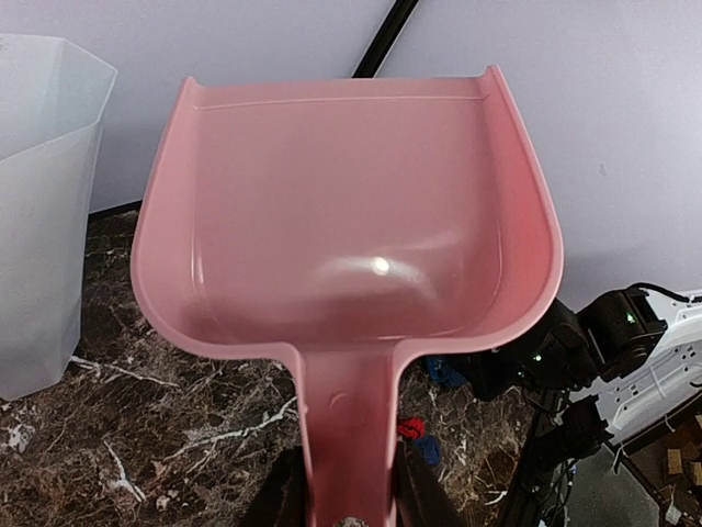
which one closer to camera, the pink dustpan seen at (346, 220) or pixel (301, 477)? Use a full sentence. Comparing the pink dustpan seen at (346, 220) with pixel (301, 477), the nearer to the camera is pixel (301, 477).
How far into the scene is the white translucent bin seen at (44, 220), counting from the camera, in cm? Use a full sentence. The white translucent bin seen at (44, 220) has a depth from the camera of 17.0 cm.
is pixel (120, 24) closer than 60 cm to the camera Yes
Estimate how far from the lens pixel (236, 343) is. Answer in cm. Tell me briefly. The camera sees pixel (236, 343) at a depth of 12.5 cm.
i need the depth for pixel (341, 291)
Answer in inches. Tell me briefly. Along the camera's viewing axis, pixel (341, 291) is 5.4 in out.
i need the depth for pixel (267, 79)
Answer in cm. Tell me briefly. The camera sees pixel (267, 79) at a depth of 58.2 cm.
